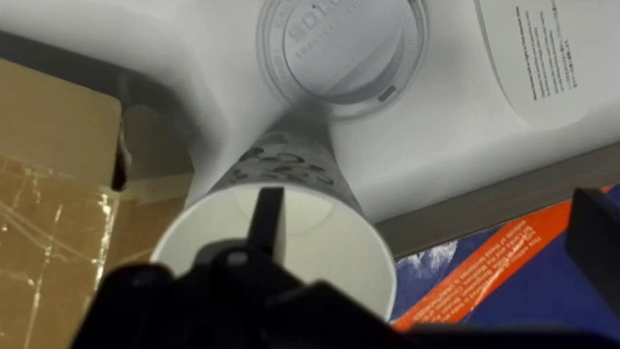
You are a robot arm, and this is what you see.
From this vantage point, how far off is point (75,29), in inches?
About 11.2 inches.

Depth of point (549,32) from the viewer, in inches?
About 10.9 inches.

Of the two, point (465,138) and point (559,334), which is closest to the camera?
Point (559,334).

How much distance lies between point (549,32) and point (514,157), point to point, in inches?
About 2.8 inches.

